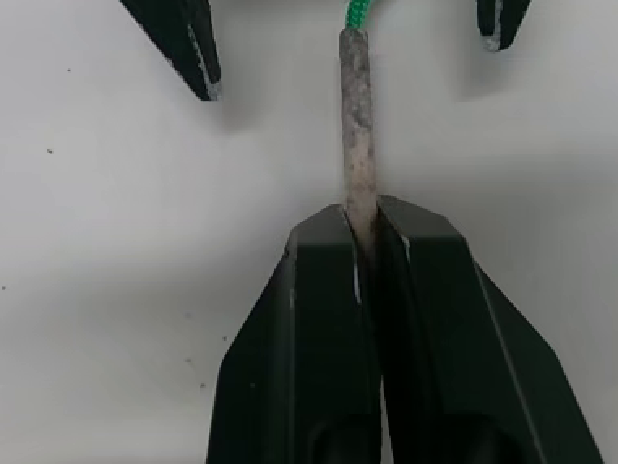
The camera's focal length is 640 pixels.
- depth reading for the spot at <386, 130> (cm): 10.3
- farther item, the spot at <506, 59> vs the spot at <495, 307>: spot at <506, 59>
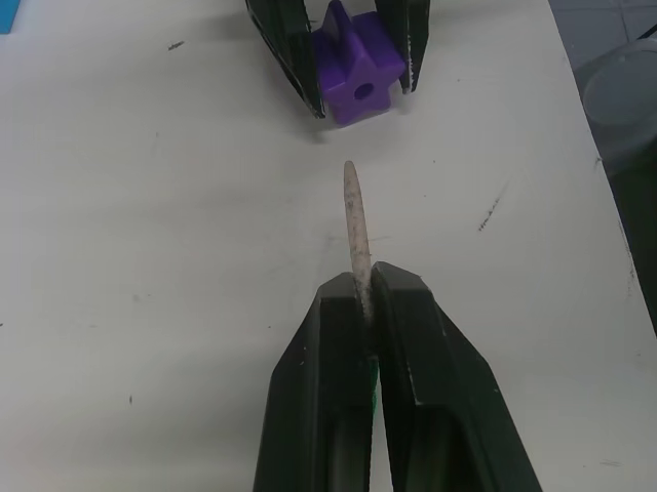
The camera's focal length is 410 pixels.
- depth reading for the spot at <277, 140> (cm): 15.6
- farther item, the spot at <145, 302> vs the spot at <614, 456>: spot at <145, 302>
